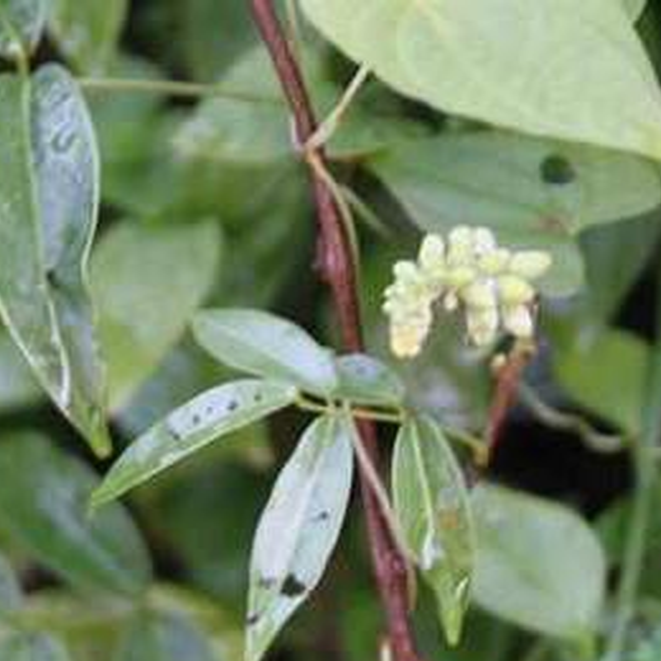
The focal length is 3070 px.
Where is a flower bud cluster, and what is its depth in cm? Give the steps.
Pixel: (463, 286)
Edge pixels: (382, 306), (550, 268)
Size in the image = sqrt((550 - 382)^2 + (306 - 268)^2) = 172 px
Physical size ≈ 2.2 cm
Distance = focal length * physical size / size in the image = 3070 * 2.2 / 172 = 39.3 cm
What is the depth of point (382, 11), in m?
0.372
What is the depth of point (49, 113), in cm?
42.8
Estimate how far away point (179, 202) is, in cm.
51.8
